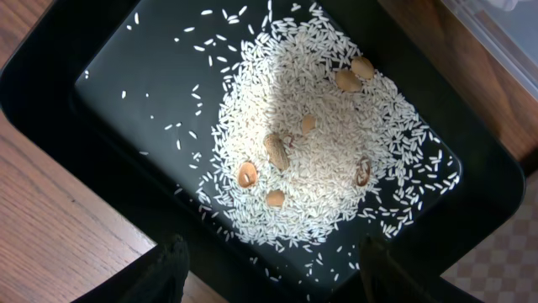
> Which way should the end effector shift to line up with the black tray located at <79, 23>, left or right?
Left
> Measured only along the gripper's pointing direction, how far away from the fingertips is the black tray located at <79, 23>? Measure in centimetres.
10.0 centimetres
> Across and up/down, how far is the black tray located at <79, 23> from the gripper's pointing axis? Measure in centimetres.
Left by 10.9 centimetres, up by 7.0 centimetres
